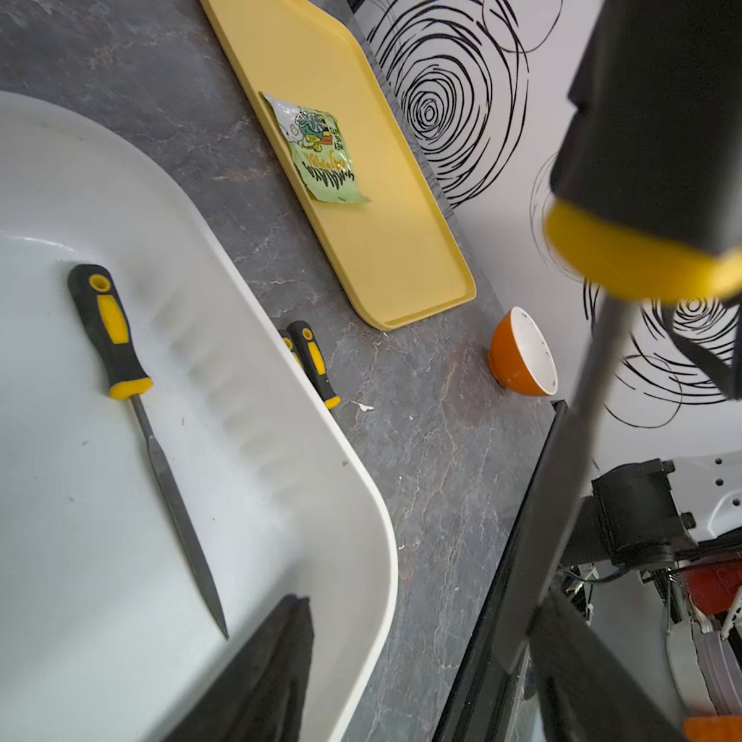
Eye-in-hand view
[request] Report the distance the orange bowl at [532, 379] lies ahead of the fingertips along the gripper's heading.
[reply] 388 mm
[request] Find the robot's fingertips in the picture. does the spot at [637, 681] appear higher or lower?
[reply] lower
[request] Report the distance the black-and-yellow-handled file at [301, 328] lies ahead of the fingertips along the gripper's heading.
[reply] 206 mm
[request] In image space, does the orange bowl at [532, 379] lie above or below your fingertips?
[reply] above
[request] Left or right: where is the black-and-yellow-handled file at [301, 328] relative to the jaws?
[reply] left
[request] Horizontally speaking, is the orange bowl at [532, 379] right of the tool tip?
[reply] yep
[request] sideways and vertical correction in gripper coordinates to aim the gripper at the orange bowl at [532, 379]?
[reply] right: 139 mm / down: 146 mm
